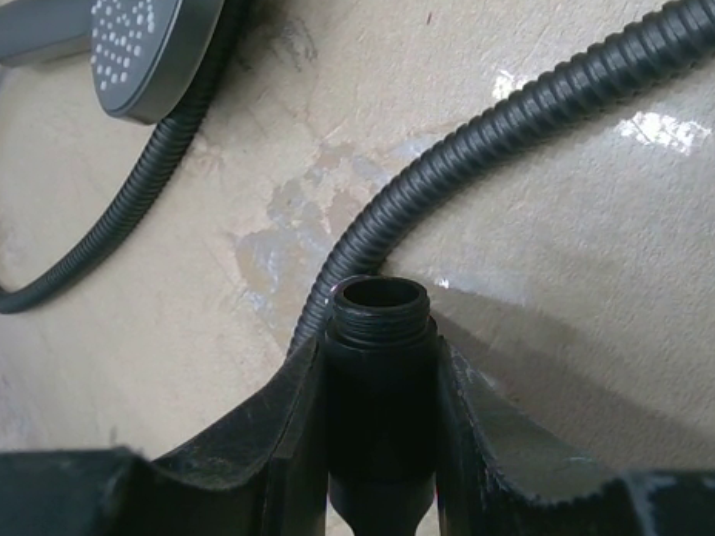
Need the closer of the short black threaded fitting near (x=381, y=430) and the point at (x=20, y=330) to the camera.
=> the short black threaded fitting near (x=381, y=430)
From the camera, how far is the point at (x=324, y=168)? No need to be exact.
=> 201 mm
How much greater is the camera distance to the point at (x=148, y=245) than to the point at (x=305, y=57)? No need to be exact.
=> 77 mm
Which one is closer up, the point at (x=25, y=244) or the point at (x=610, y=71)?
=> the point at (x=610, y=71)
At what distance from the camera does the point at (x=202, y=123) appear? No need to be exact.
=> 250 mm
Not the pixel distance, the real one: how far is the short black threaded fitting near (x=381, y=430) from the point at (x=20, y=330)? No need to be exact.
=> 360 mm
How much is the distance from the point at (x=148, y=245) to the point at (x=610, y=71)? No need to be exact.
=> 219 mm
